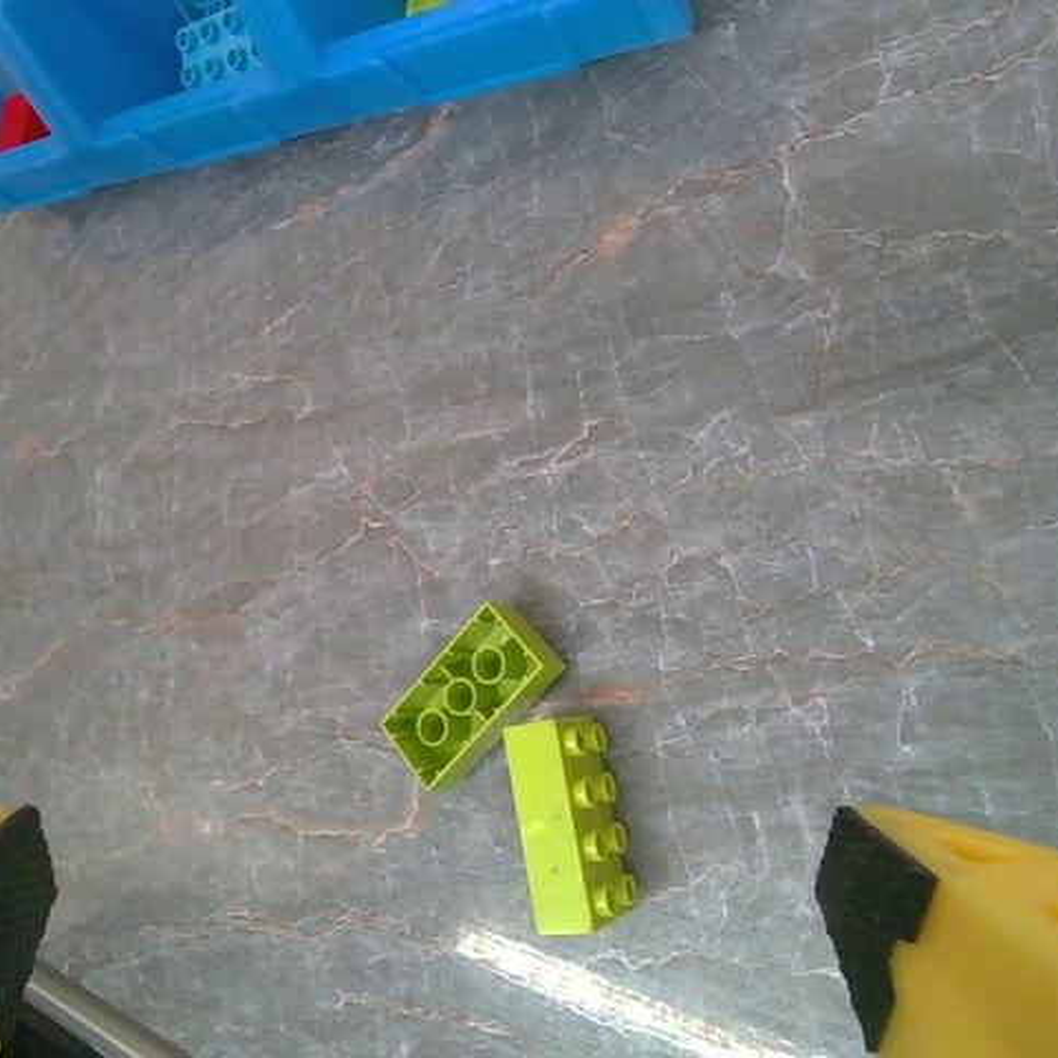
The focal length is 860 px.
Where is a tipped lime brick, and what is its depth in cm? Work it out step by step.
Location: (571, 827)
Edge pixels: (553, 719), (590, 932)
Size in the image = √((590 − 553)² + (932 − 719)²) = 216 px
Actual size ≈ 6.3 cm
Distance from the camera = focal length × actual size ÷ size in the image = 860 × 6.3 ÷ 216 = 25.1 cm
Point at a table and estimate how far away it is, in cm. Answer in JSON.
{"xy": [774, 441], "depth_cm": 27.8}
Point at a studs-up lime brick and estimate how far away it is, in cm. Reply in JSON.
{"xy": [474, 695], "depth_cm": 30.0}
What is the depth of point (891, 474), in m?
0.257
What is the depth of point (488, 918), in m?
0.308
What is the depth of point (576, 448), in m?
0.318
